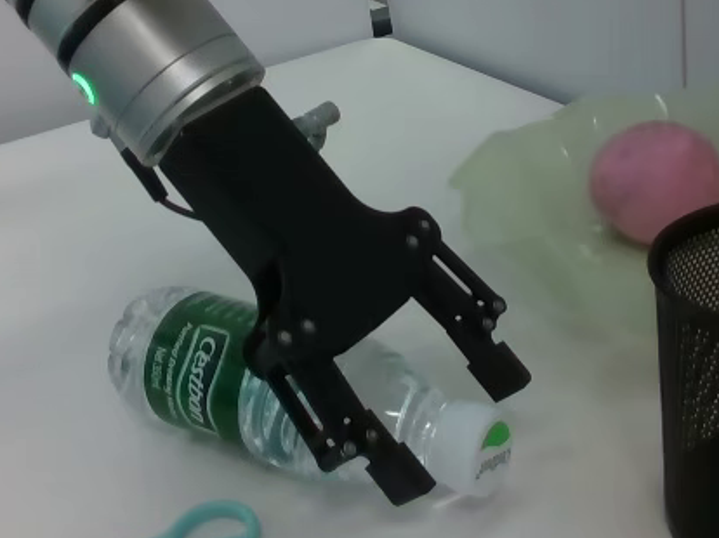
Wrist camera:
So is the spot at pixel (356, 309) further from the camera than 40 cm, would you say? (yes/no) no
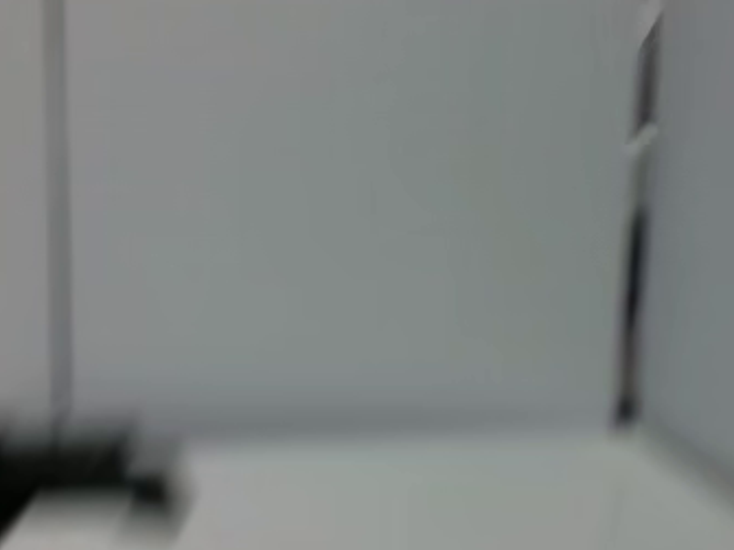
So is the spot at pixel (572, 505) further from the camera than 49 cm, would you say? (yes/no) yes
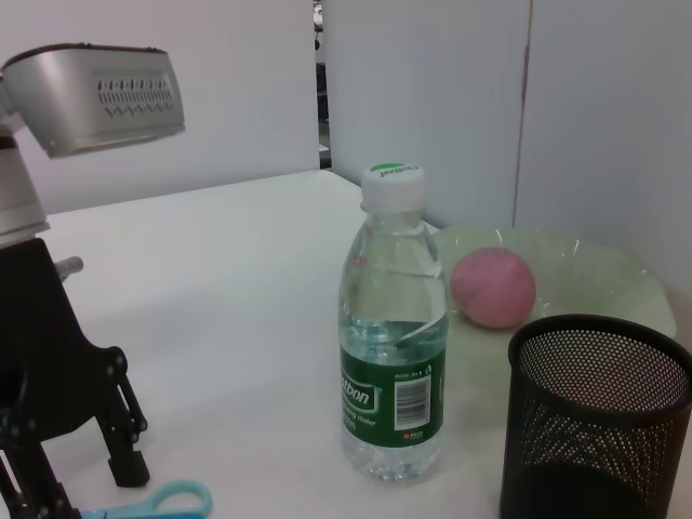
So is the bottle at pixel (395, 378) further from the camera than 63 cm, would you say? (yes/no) no
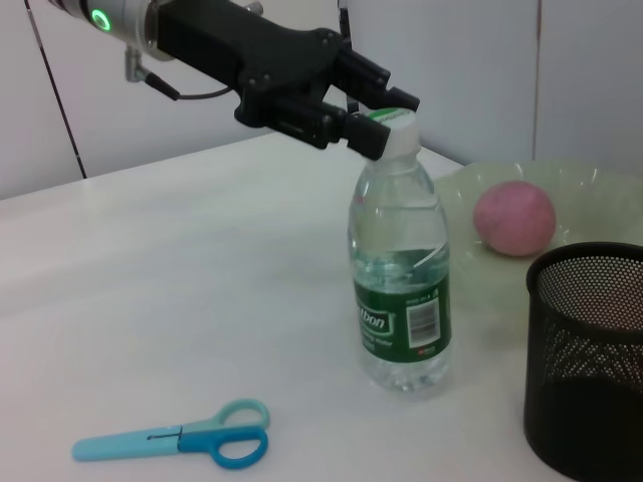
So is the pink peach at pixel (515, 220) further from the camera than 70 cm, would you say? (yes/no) no
